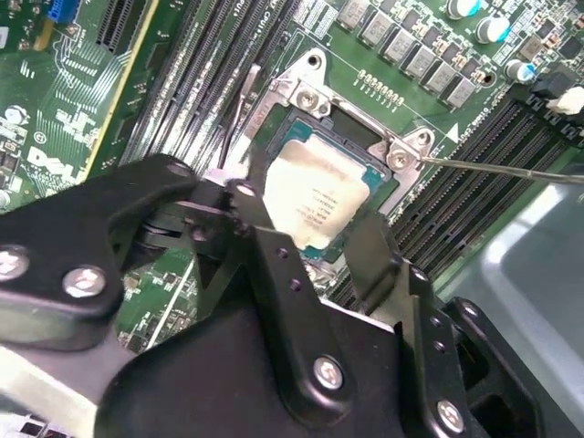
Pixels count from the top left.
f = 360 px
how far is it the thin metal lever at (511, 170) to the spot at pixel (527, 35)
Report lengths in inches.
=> The direct distance between the thin metal lever at (511, 170) and the spot at pixel (527, 35) works out to 2.5 in.
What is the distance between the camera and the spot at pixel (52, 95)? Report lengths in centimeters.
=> Relative to the camera, the spot at pixel (52, 95) sits at a depth of 14.6 cm.
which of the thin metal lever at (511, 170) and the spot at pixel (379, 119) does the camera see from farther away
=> Given the thin metal lever at (511, 170) and the spot at pixel (379, 119), the farther one from the lens is the spot at pixel (379, 119).
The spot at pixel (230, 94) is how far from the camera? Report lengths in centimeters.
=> The camera is separated from the spot at pixel (230, 94) by 14.5 cm.
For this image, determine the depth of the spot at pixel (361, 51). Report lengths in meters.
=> The z-distance from the camera to the spot at pixel (361, 51) is 0.138 m.
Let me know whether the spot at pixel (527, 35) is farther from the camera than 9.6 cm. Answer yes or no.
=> yes
